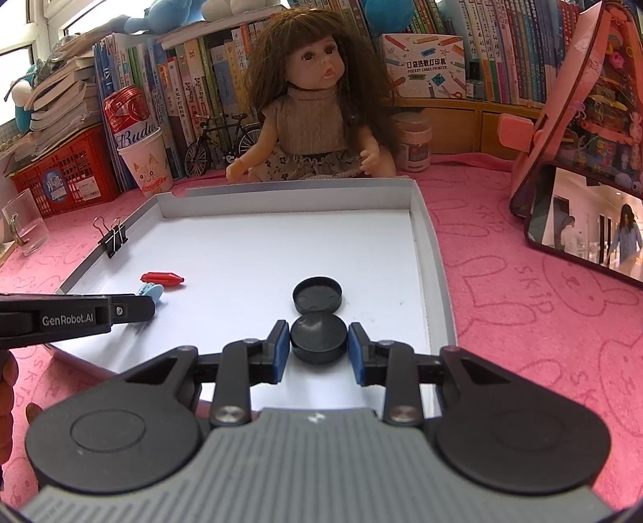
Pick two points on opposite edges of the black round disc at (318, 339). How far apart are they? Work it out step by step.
Actual size ≈ 2.9 cm
Edge pixels: (318, 312), (318, 364)
Size in pixels = 364 - 312 = 52 px
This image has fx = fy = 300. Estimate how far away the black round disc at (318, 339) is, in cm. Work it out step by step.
Depth = focal length * actual size / size in pixels = 300 * 2.9 / 52 = 16.7 cm
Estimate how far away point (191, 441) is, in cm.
4.5
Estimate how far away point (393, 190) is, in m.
0.281
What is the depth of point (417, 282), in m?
0.208
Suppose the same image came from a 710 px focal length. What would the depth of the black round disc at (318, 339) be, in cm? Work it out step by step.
Depth = focal length * actual size / size in pixels = 710 * 2.9 / 52 = 39.6 cm
